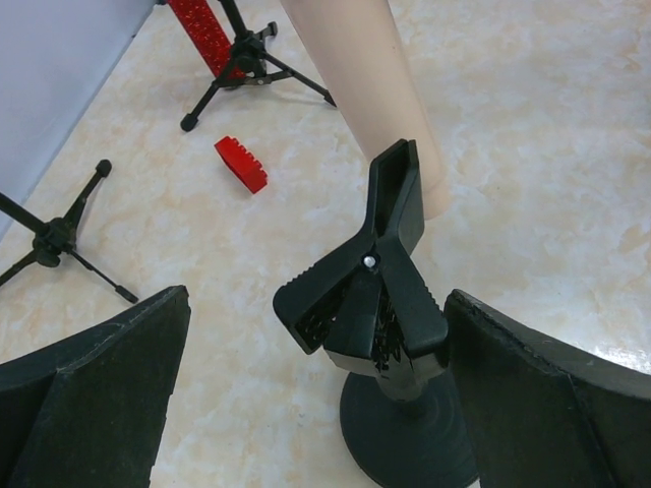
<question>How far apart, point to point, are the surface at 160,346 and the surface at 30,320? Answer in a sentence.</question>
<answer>The distance separating the surface at 160,346 and the surface at 30,320 is roughly 427 millimeters.</answer>
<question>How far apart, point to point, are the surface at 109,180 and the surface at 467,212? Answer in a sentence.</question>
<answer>The distance separating the surface at 109,180 and the surface at 467,212 is roughly 420 millimeters.</answer>
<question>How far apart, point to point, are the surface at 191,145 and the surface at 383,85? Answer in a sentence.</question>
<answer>The distance separating the surface at 191,145 and the surface at 383,85 is roughly 413 millimeters.</answer>
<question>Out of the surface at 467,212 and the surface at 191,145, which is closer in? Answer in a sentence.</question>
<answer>Between the surface at 467,212 and the surface at 191,145, the lens is nearest to the surface at 467,212.</answer>
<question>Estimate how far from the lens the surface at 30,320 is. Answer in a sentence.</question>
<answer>The surface at 30,320 has a depth from the camera of 452 millimeters.</answer>
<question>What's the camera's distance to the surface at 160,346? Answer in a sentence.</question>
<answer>The distance between the lens and the surface at 160,346 is 122 millimeters.</answer>
